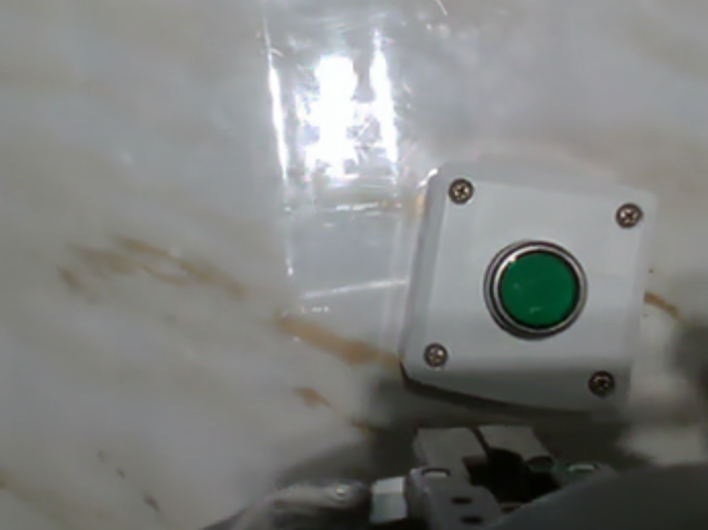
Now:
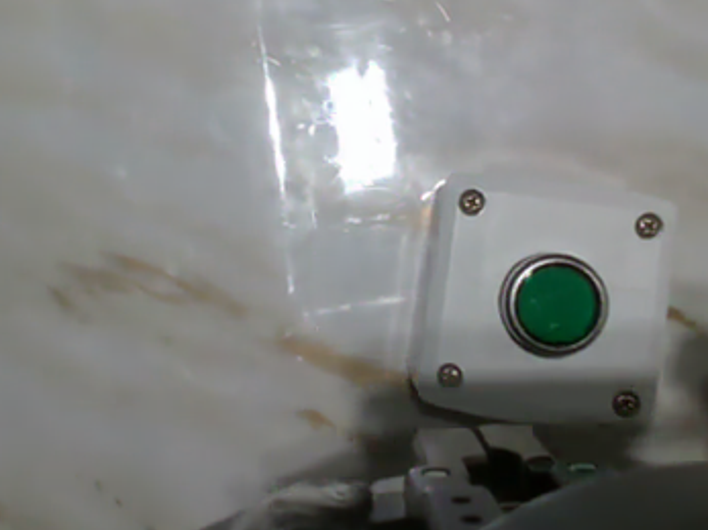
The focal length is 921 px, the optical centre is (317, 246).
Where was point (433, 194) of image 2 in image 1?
[426, 183]
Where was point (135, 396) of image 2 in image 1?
[139, 373]
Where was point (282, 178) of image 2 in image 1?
[284, 165]
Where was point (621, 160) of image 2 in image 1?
[611, 151]
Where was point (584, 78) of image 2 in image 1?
[577, 71]
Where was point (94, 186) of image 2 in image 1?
[102, 170]
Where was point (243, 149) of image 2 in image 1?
[246, 137]
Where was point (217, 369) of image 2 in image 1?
[218, 349]
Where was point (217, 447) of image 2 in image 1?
[217, 423]
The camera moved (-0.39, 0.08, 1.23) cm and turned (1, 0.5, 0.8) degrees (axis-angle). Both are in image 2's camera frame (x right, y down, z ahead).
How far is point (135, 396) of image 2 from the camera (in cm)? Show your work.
Same point in image 1: (139, 373)
Lens distortion: small
Corrected for the turn = (139, 373) rotated by (-1, -0.5, -0.8) degrees = (132, 392)
Shift in y = 392 - 396 = -4 px, too small to triangulate
Depth ~ 35.0 cm
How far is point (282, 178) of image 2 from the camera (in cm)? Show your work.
Same point in image 1: (284, 165)
Lens distortion: small
Corrected for the turn = (284, 165) rotated by (-1, -0.5, -0.8) degrees = (275, 182)
Shift in x = 275 - 282 = -7 px, too small to triangulate
Depth ~ 34.9 cm
